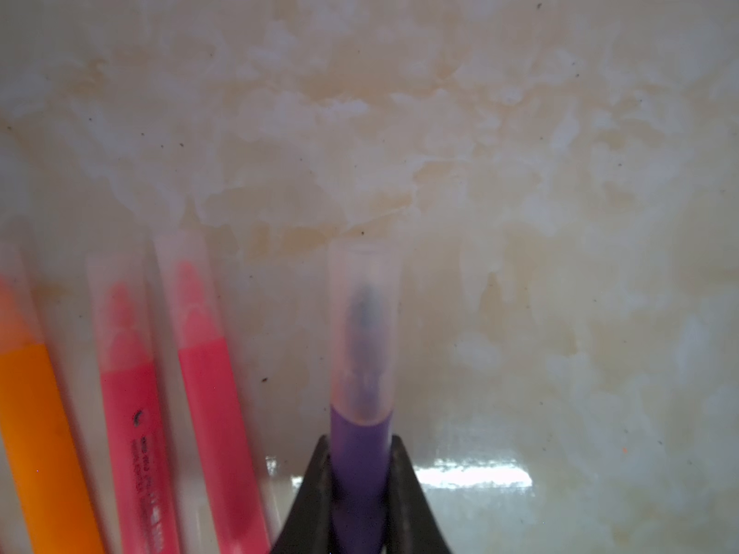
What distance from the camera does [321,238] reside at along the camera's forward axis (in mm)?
111

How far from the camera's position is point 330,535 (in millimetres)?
61

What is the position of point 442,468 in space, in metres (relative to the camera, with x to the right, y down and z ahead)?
(0.026, 0.065, 0.114)

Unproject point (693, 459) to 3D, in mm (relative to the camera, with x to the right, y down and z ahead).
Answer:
(116, 61, 116)

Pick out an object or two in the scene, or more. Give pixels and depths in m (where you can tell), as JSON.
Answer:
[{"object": "purple pen", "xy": [359, 479], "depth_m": 0.075}, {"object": "clear pen cap", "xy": [363, 311]}]

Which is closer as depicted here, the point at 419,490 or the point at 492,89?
the point at 419,490

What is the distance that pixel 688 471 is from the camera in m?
0.116

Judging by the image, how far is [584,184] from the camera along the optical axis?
11.4 centimetres

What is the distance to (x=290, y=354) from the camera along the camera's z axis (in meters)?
0.111

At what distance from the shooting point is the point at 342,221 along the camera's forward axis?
0.111 meters

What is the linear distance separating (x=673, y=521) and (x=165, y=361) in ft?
0.627

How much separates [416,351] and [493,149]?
0.073 metres

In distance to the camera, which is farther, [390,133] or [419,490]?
[390,133]

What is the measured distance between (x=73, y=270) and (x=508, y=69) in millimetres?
170

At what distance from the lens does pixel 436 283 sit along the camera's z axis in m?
0.113

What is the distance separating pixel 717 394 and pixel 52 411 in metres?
0.233

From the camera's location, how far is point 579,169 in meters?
0.114
